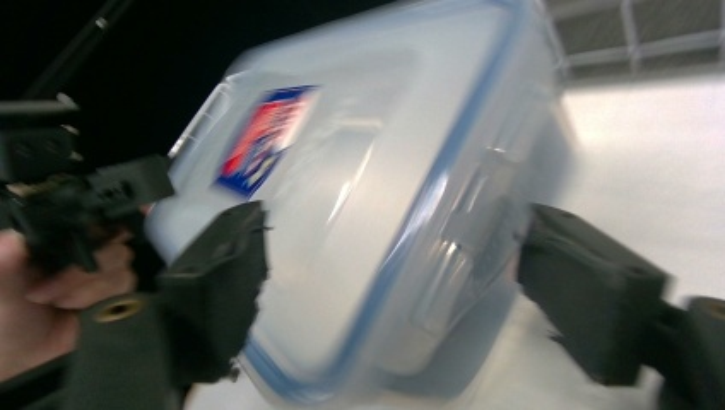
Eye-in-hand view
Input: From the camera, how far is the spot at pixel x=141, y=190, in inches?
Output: 7.4
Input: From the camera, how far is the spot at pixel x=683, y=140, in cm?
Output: 29.8
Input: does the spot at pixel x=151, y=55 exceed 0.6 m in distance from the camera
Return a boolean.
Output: True
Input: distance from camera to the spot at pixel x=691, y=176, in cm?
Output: 28.1
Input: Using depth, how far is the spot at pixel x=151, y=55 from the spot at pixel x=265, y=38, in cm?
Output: 37.2
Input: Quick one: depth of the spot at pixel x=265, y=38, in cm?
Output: 124.2
